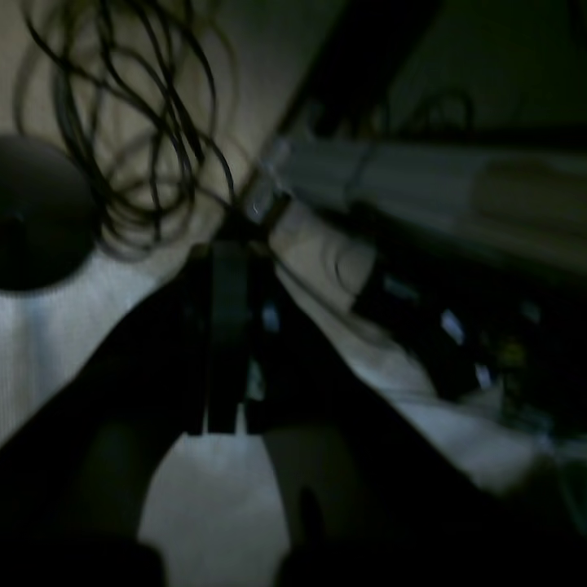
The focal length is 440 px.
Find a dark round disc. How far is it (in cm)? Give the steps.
Pixel: (12, 215)
Edges: (8, 134), (8, 290)
Size in pixels = 290 - 134 = 156 px
True size: about 23.9 cm
Depth = focal length * true size / size in pixels = 440 * 23.9 / 156 = 67.4 cm
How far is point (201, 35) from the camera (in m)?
0.680
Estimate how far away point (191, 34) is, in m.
0.676
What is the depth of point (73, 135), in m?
0.689
